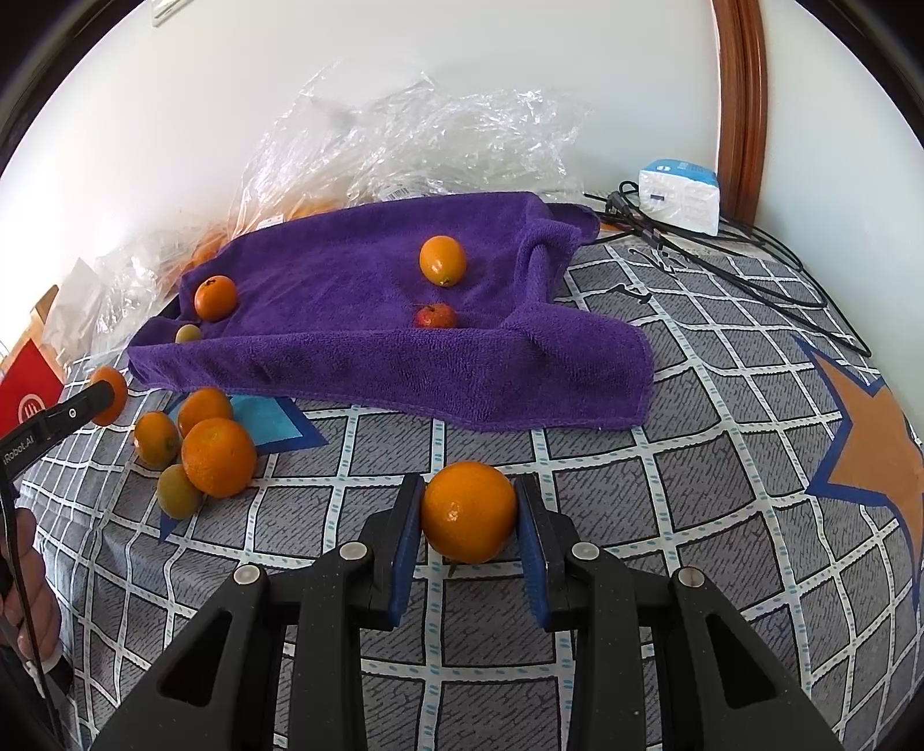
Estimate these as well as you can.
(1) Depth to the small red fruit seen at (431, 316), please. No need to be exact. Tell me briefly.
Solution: That's 0.18 metres.
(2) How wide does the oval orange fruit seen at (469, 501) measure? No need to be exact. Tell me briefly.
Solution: 0.03 metres or so.
